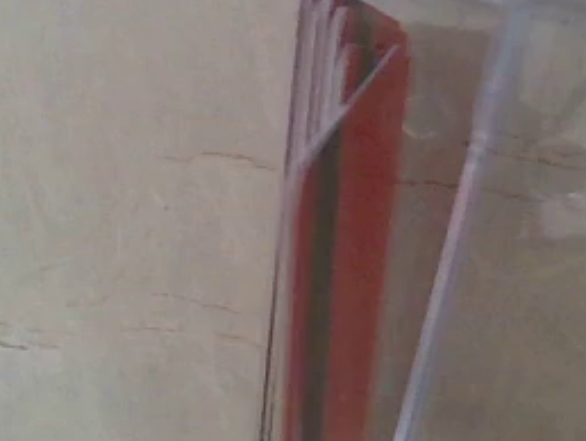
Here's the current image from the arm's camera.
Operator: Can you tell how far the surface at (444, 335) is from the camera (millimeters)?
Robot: About 143 millimeters from the camera.
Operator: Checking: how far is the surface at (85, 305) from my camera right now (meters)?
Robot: Looks like 0.172 meters.
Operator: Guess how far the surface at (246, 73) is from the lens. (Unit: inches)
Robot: Around 5.9 inches.
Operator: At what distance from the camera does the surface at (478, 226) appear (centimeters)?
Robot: I'd say 13.8 centimeters.
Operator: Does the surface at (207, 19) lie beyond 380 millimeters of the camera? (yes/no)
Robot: no
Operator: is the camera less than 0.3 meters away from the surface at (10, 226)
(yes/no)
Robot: yes
